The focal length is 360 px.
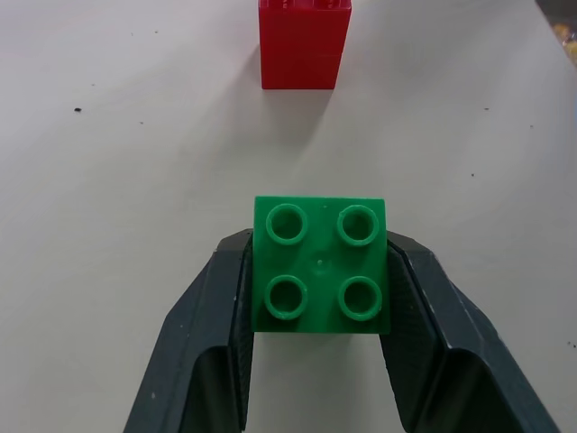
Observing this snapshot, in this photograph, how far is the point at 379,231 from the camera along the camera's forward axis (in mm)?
81

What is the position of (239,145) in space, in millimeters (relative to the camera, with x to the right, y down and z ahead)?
(-20, -29, 142)

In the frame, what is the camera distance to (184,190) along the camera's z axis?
135mm

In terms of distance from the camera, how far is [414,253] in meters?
0.077

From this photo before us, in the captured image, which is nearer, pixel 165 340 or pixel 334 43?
pixel 165 340

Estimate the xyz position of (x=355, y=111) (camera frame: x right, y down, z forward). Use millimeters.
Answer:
(28, -44, 147)

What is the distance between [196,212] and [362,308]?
0.075 meters

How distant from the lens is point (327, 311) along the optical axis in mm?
78

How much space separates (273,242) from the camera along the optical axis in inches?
3.22

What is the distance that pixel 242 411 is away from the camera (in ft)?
0.216

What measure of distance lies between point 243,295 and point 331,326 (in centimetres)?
2.2

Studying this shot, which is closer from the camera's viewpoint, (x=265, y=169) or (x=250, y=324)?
(x=250, y=324)

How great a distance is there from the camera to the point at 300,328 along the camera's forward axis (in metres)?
0.077

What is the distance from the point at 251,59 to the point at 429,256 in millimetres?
125

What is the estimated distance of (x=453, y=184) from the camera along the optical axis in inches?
5.26

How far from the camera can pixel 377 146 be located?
0.460 ft

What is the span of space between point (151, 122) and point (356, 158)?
3.37 inches

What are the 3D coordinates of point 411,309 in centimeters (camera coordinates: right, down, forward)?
(2.4, 1.8, 6.8)

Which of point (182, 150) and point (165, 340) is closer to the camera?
point (165, 340)

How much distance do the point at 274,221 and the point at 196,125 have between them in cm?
8.2

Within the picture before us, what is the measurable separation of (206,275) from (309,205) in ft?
0.094
